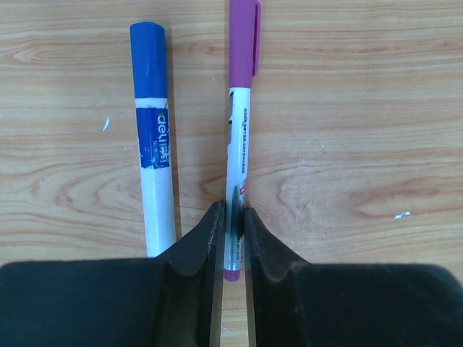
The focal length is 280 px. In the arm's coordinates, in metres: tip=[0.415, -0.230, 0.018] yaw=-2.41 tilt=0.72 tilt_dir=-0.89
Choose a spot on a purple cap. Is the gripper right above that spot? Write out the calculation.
Purple cap: at (247, 48)
Going straight down, the gripper lands at: (234, 209)
Error right in the picture ≈ 0.004 m
Error up in the picture ≈ 0.079 m
Picture right, in the arm's axes = (cos(yaw), sin(yaw)) = (cos(-2.41), sin(-2.41)) = (-0.744, -0.668)
Picture up, in the arm's axes = (-sin(yaw), cos(yaw)) = (0.668, -0.744)
Move = error right × picture right + error up × picture up = 0.004 × (-0.744, -0.668) + 0.079 × (0.668, -0.744) = (0.050, -0.061) m
Goal = tip + move = (0.415, -0.230) + (0.050, -0.061) = (0.465, -0.291) m
Length of the move = √(0.050² + (-0.061)²) = 0.079 m
Lined up (within 0.02 m)? 0.079 ≥ 0.02, so no
